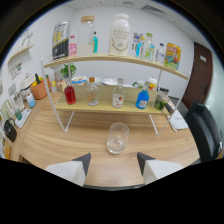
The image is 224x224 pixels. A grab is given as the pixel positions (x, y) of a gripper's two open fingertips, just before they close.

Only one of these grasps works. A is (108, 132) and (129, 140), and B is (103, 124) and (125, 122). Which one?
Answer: A

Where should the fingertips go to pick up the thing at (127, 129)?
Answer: [[106, 133], [131, 138]]

